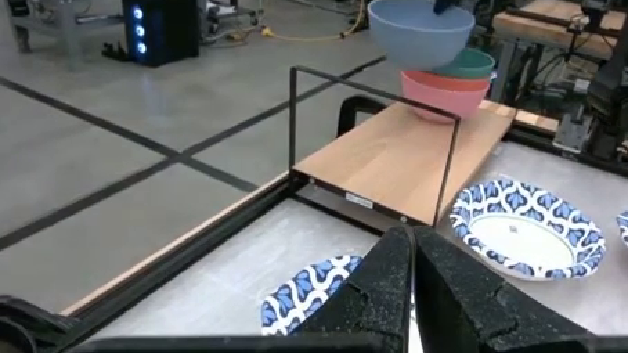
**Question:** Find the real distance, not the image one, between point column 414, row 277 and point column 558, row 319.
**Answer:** 1.1 inches

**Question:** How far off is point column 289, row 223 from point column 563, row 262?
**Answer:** 13.4 inches

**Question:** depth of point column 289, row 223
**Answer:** 22.2 inches

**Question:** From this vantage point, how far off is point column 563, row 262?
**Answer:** 20.2 inches

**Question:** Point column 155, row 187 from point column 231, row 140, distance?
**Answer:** 20.4 inches

